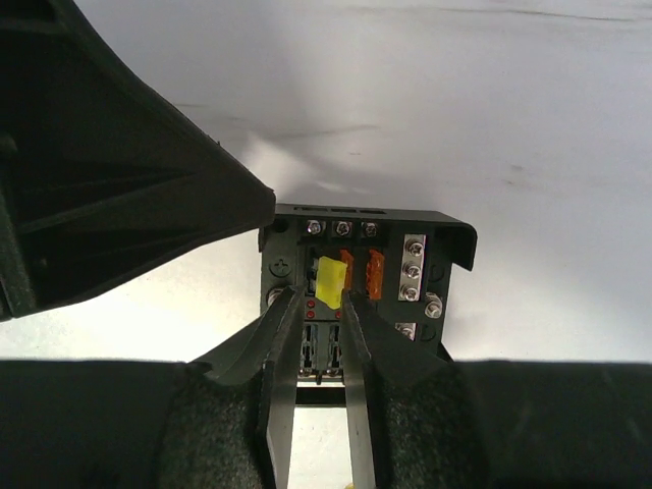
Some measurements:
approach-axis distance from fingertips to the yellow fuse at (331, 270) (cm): 1.1
